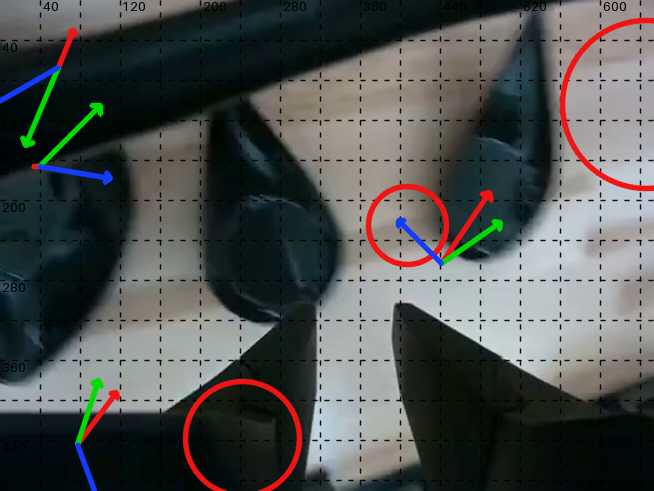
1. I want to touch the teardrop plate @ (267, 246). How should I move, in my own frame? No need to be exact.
It needs 1 in to the left, 0 in up and 2 in forward.
